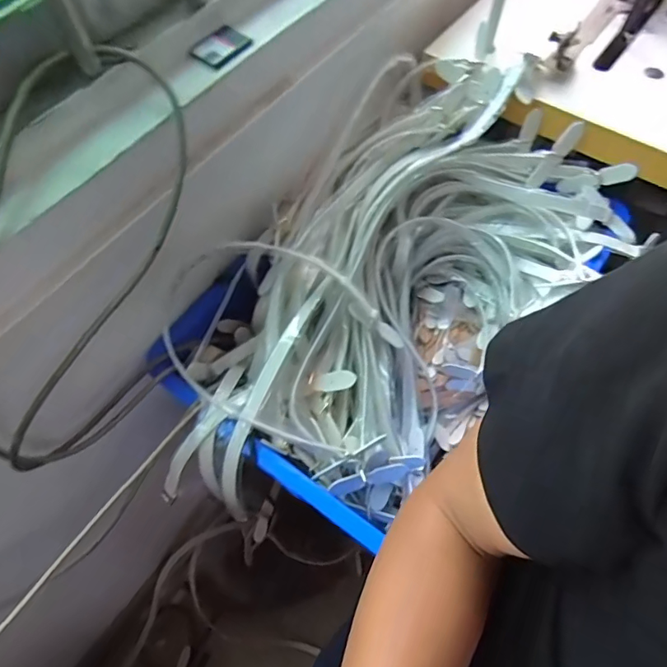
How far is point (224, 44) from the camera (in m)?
0.421
